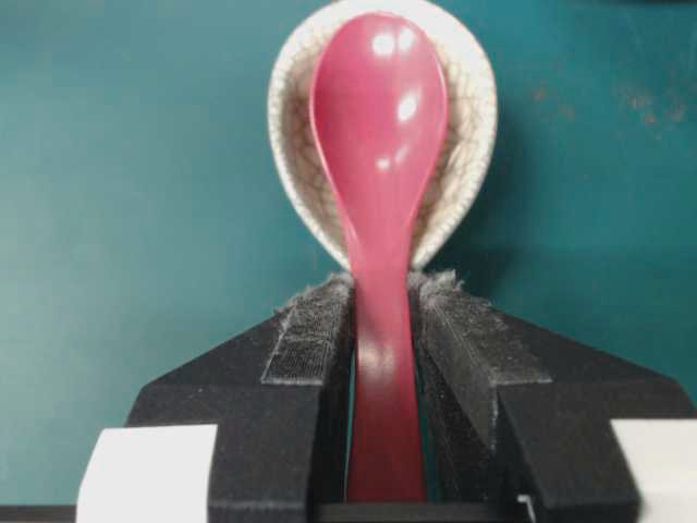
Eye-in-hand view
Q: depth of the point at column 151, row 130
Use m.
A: I'd estimate 0.222 m.
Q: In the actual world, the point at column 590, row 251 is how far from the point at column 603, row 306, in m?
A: I get 0.018 m.
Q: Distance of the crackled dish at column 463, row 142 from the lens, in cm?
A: Around 19.9 cm.
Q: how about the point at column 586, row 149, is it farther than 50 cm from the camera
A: no
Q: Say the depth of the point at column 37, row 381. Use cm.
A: Roughly 18.9 cm from the viewpoint.
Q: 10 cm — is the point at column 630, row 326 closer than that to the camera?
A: no
